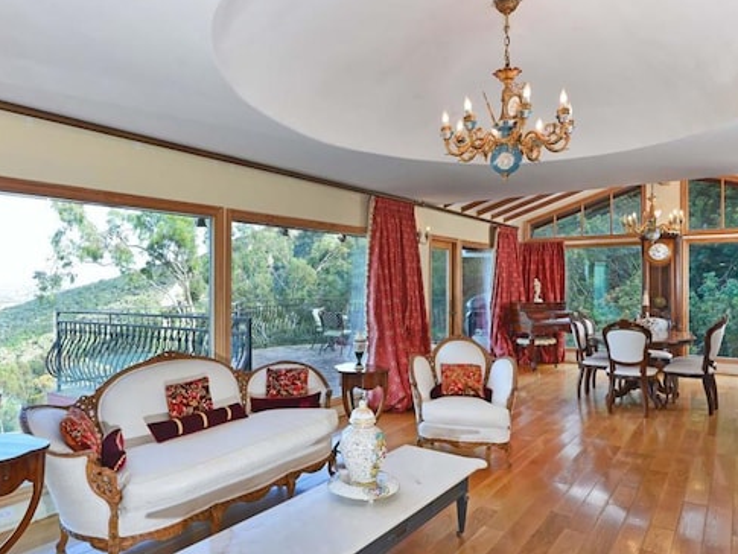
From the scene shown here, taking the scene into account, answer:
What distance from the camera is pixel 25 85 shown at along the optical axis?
275 cm

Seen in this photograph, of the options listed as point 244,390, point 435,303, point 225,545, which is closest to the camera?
point 225,545

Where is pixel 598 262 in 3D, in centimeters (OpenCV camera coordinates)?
(422, -25, 992)

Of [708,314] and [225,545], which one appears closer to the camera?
[225,545]

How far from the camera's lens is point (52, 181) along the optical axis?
324 cm

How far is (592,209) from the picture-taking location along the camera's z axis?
9.96 metres

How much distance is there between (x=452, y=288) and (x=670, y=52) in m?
5.21

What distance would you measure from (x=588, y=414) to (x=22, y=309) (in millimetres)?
5709

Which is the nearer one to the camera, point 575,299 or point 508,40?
point 508,40

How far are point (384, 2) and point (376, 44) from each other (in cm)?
50

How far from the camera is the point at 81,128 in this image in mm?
3376

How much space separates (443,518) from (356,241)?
3.68 metres

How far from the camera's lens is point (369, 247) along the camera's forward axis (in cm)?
619

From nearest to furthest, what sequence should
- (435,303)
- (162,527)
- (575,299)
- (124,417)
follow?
(162,527) < (124,417) < (435,303) < (575,299)

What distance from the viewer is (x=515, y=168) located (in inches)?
119

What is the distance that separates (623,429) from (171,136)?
201 inches

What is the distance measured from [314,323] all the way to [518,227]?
20.0 feet

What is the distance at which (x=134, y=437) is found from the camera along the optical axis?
3164mm

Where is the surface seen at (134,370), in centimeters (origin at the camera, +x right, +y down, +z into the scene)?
(-160, 64, 336)

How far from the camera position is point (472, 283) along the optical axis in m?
9.09

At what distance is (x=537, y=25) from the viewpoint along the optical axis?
3102 mm

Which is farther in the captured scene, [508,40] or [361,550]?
[508,40]

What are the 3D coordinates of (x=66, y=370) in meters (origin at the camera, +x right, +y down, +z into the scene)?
(-2.18, 0.67, 3.50)
